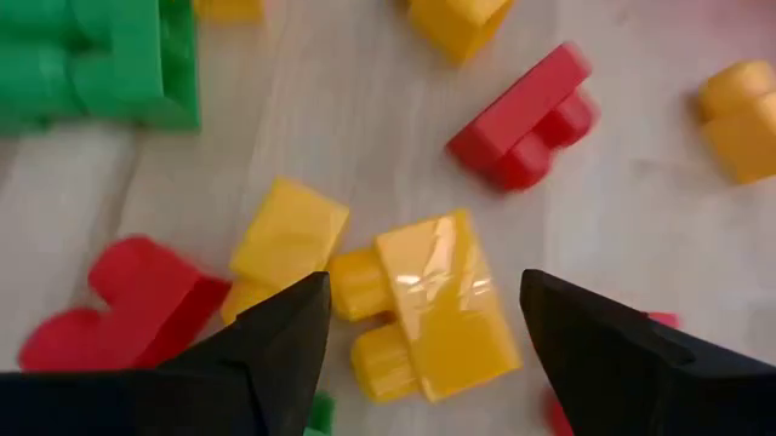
Could you tell me the side and height adjustment to line the gripper up with the red block @ (115,303)? (in centimeters)

left 10.3 / down 1.7

Depth to the red block @ (115,303), please. (in centimeters) Just the number.

13.1

Need the left-right offset of the yellow brick @ (437,303) wrt the fingertips. (in centimeters)

right 0.6

How far is it, along the gripper's heading, from the fingertips to the yellow brick @ (437,303)? (in centimeters) Just the number.

2.6

